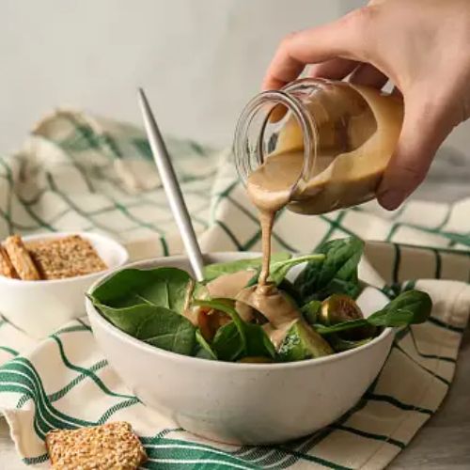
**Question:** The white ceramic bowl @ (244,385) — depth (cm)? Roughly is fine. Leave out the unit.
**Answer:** 79

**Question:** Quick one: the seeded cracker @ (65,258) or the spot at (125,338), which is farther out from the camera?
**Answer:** seeded cracker @ (65,258)

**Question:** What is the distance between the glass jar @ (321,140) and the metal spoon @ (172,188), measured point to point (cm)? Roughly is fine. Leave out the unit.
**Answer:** 15

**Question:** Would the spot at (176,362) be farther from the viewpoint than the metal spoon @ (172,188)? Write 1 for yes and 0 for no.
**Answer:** 0

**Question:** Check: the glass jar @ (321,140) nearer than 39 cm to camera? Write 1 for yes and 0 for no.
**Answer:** 0

